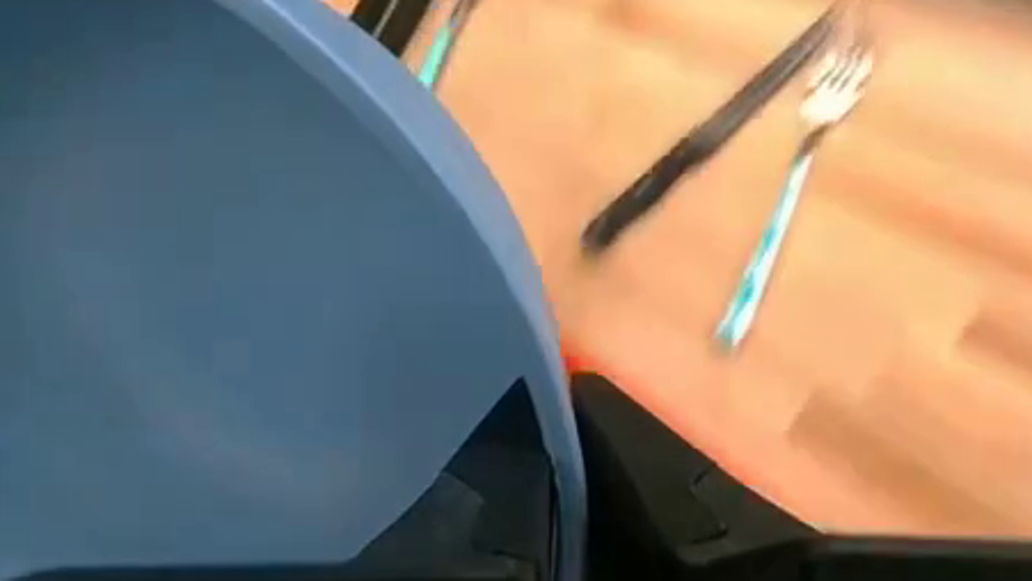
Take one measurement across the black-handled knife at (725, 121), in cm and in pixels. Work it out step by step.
Actual span ≈ 21.1 cm
Opposite edges: (583, 248), (835, 24)
Span in pixels = √((835 − 583)² + (248 − 24)²) = 337 px
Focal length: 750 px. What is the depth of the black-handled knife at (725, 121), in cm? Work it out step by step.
Distance from the camera = focal length × actual span / span in pixels = 750 × 21.1 / 337 = 47.0 cm
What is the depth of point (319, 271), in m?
0.120
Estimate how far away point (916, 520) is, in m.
0.374
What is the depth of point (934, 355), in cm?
38.7
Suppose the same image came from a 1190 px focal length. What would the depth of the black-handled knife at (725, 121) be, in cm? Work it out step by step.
Distance from the camera = focal length × actual span / span in pixels = 1190 × 21.1 / 337 = 74.5 cm
